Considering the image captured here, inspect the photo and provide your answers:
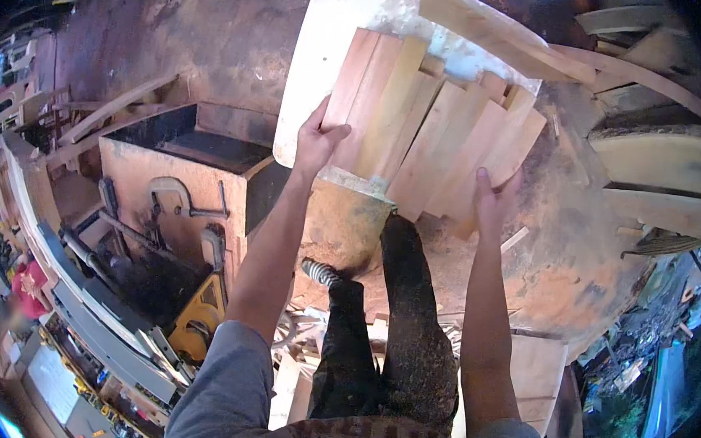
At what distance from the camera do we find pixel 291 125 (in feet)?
1.78

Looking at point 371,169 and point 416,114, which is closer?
point 416,114

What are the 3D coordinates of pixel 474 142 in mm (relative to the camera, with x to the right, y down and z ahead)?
(225, -140, 414)

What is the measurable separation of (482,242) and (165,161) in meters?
0.71

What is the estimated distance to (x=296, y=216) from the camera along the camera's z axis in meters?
0.41

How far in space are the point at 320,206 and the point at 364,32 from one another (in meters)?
0.86

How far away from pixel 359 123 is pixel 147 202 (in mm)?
666

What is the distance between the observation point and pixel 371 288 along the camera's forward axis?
139.2 centimetres

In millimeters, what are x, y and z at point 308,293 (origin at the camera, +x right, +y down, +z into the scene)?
(-251, 444, 1481)

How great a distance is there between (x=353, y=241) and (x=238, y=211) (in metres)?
0.76

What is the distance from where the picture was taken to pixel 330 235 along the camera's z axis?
48.43 inches

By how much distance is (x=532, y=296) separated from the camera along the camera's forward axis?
46.76 inches

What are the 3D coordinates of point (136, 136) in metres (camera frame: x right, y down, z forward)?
(-0.806, -0.325, 0.687)

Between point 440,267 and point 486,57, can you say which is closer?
point 486,57

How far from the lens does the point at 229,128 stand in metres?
1.03

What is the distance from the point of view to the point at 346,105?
42.9 cm

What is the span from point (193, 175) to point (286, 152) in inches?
8.80

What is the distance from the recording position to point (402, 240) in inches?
31.17

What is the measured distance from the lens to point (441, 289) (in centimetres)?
125.8

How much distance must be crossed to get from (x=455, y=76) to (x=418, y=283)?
0.52 meters
